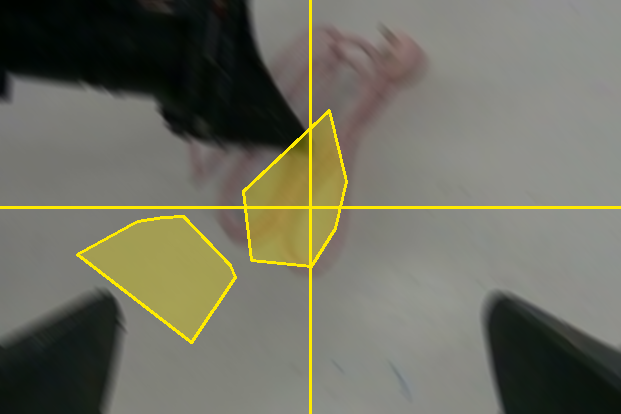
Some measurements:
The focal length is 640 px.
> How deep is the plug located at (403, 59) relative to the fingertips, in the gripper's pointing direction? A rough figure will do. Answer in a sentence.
Looking down the gripper's axis, the fingertips are behind the plug located at (403, 59) by 33 cm.
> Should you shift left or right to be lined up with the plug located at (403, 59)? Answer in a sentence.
Relative to the end effector, the plug located at (403, 59) falls on the right.
